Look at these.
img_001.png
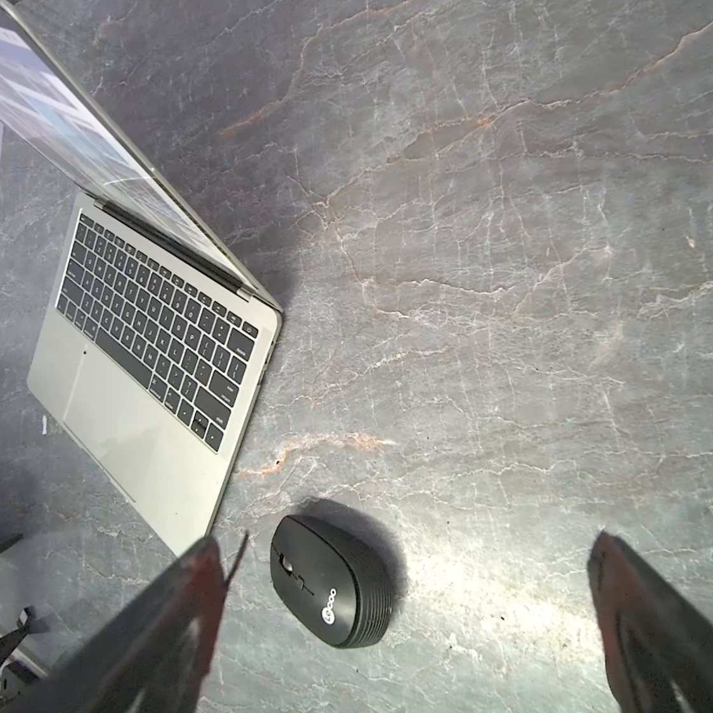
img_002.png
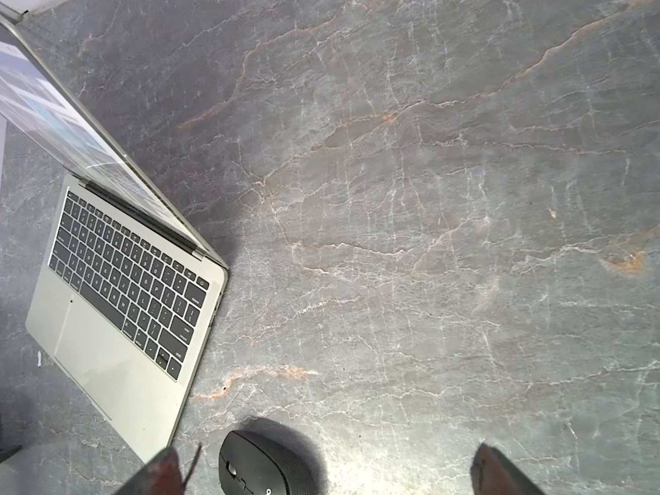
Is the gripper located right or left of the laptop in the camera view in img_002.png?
right
